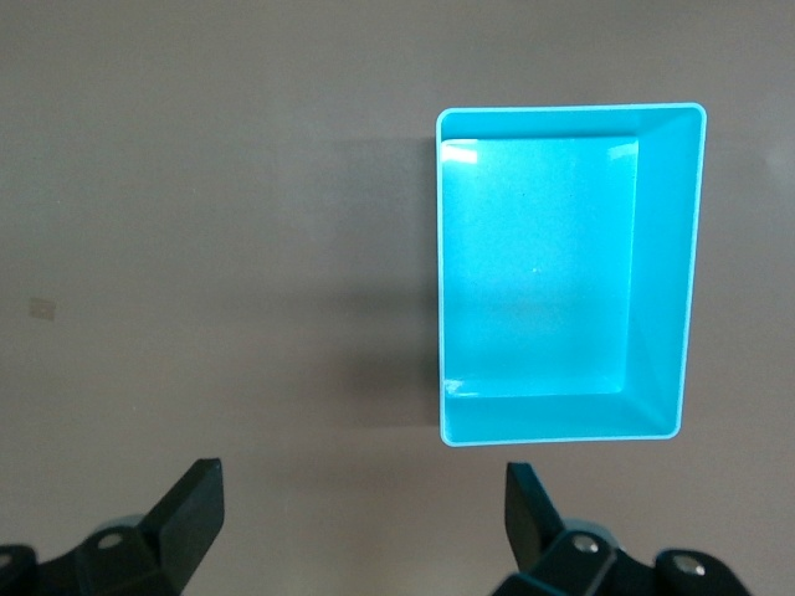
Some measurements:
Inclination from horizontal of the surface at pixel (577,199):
1°
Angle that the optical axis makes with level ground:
81°
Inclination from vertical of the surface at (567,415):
3°
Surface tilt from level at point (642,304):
86°
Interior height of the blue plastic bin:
0.100 m
